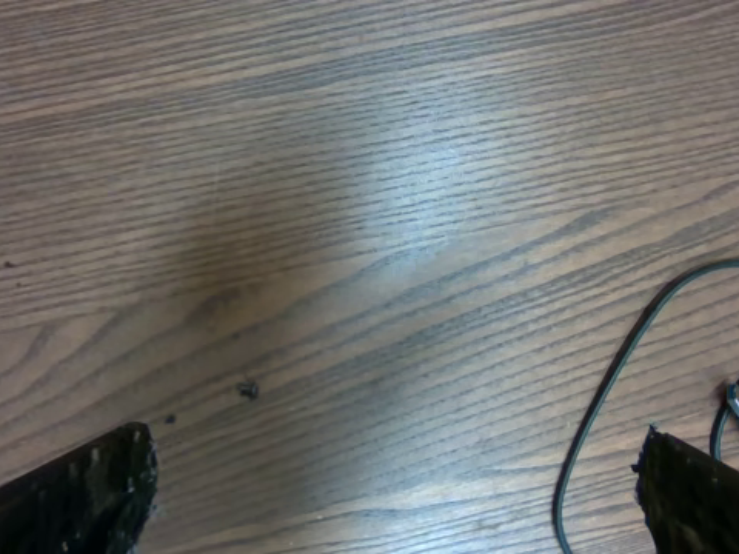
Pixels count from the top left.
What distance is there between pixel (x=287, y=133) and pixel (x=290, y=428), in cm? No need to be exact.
14 centimeters
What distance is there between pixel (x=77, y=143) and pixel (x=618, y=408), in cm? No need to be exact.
29 centimeters
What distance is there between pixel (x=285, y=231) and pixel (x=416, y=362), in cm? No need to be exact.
9 centimeters
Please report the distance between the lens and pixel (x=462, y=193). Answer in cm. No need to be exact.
24 centimeters
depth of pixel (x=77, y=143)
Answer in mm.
232 millimeters
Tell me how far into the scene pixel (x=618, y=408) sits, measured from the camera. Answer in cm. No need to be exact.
25 centimeters
